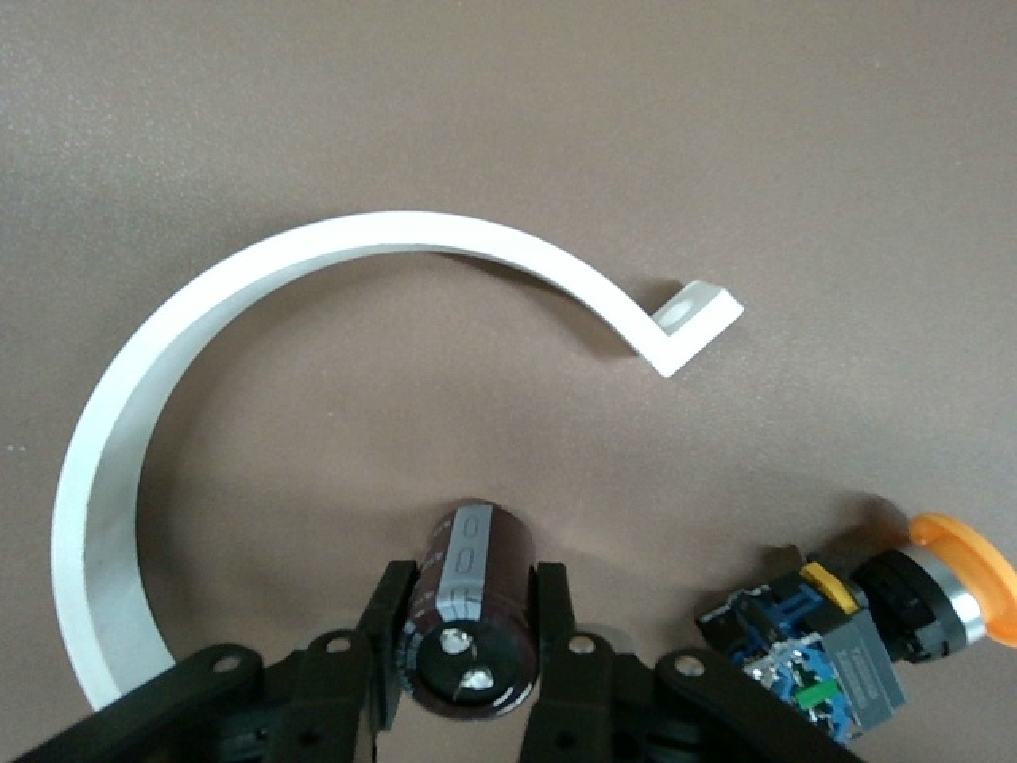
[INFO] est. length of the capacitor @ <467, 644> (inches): 2.0
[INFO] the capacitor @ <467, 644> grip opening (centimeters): 2.4
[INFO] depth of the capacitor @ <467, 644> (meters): 0.119
